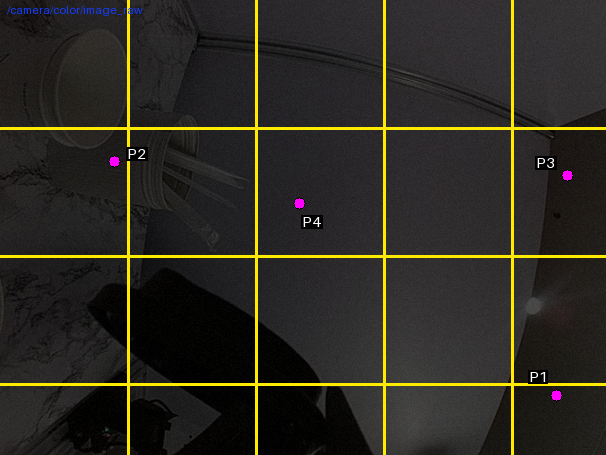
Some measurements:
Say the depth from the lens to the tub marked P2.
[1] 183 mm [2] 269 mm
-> 2
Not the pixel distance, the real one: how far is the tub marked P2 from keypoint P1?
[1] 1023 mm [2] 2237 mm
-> 2
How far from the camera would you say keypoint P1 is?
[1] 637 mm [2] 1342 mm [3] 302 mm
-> 2
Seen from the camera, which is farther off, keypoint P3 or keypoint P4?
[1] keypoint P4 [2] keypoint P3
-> 2
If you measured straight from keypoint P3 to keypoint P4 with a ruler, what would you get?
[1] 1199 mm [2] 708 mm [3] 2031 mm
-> 3
